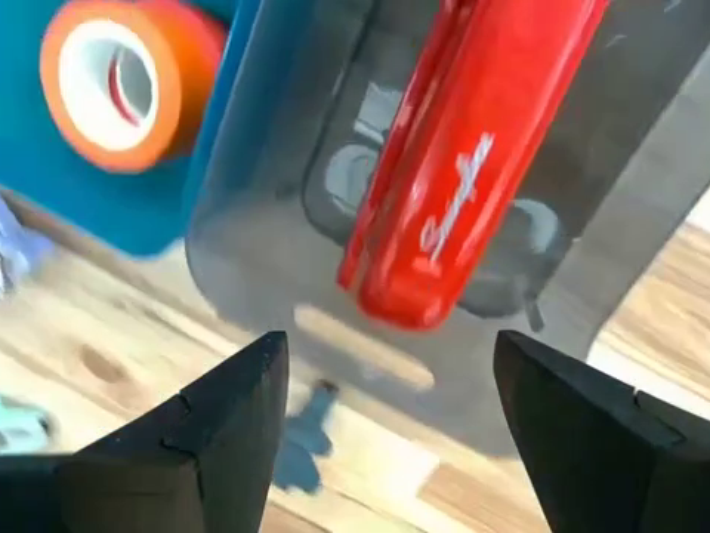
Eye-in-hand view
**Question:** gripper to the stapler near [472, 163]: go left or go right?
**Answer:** right

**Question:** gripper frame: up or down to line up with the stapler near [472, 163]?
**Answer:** up

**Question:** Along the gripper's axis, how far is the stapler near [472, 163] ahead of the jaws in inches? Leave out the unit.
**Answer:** 1.8

